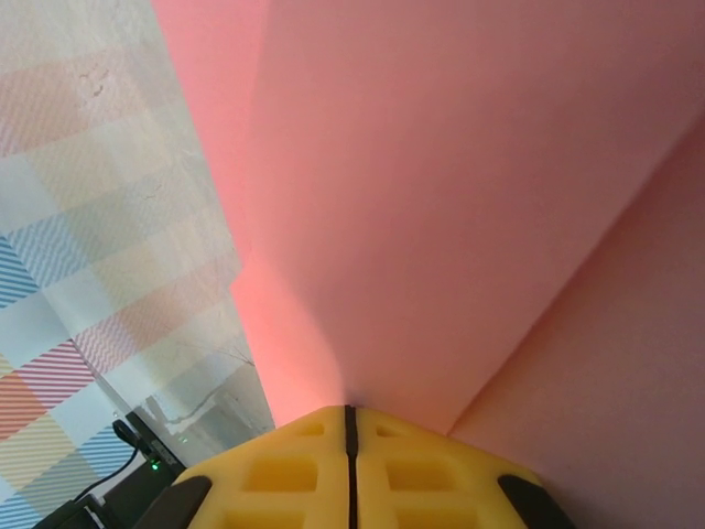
Of point 119,269 and point 137,29, the one with the larger depth is point 119,269.
Measured from the camera, point 73,171 is 15.6 cm away.
Point 17,47 and point 133,380 differ in depth, and the closer of them is point 17,47.
In camera coordinates, point 56,423 has a depth of 65.3 cm.
